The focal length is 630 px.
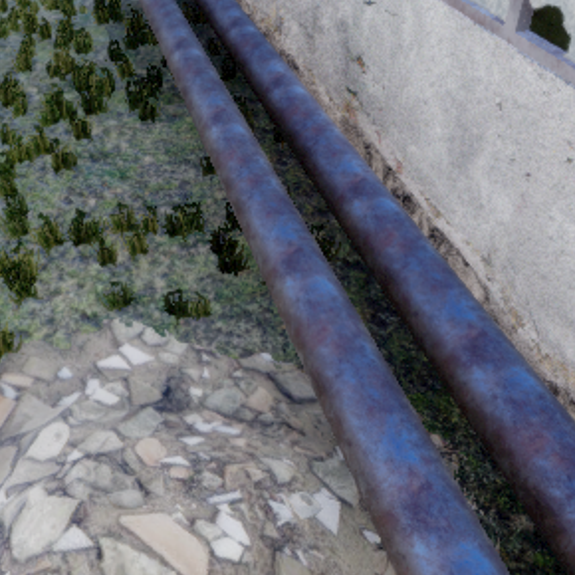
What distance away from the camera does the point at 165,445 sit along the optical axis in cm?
509

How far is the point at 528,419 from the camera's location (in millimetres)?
4672

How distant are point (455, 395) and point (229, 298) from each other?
8.85 feet

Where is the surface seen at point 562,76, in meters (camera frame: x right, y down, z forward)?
(2.01, -1.62, 5.06)

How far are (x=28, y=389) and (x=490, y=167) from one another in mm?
4801

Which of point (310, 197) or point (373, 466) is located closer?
point (373, 466)

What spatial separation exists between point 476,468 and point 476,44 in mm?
3606

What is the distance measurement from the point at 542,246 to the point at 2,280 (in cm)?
551

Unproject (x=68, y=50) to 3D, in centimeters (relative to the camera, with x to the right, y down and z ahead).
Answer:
(-395, -430, 1053)

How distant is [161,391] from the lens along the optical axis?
6106 millimetres

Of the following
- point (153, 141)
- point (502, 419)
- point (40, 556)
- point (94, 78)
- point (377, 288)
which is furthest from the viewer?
point (94, 78)

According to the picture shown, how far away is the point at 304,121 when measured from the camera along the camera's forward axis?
7.25 meters

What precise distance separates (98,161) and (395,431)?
19.9ft

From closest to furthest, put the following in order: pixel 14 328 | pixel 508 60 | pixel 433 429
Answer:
pixel 508 60, pixel 433 429, pixel 14 328

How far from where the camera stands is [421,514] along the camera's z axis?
4.16 metres

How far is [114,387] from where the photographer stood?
6095mm

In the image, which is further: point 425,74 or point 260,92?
point 260,92

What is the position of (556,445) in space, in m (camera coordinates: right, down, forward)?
(1.60, 0.92, 4.55)

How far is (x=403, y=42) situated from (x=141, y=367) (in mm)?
4426

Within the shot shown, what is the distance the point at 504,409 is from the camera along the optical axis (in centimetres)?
476

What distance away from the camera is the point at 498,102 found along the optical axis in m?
5.76

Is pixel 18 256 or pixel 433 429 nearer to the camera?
pixel 433 429

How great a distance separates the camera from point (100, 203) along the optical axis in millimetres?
8070
